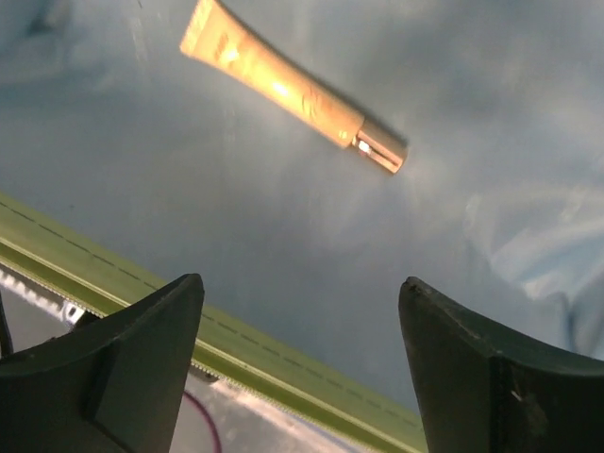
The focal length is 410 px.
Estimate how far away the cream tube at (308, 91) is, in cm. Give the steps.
Real size ≈ 12.3 cm
Edge pixels: (191, 21), (405, 149)
Size in the image = √((405 - 191)² + (149 - 21)²) = 249 px
Distance from the camera = focal length × real size / size in the image = 410 × 12.3 / 249 = 20.3 cm
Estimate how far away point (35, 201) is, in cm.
16.4
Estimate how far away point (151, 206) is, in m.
0.194
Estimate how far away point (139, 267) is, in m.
0.172
